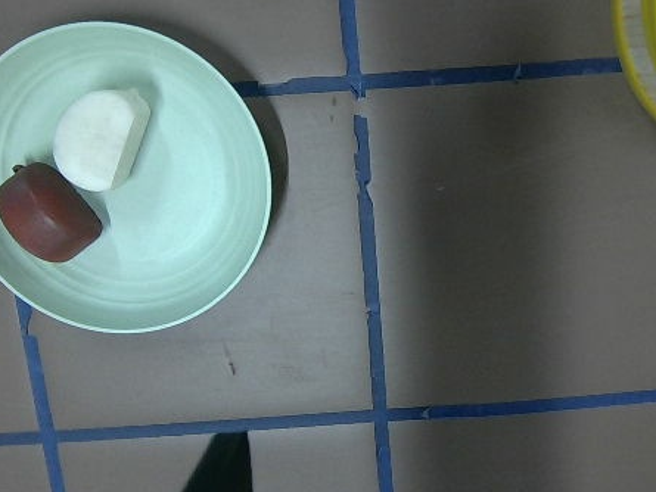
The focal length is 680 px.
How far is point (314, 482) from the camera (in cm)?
51.0
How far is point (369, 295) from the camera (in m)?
0.480
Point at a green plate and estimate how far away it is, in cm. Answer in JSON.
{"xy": [180, 240], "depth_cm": 46.4}
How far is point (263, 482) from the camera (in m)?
0.509
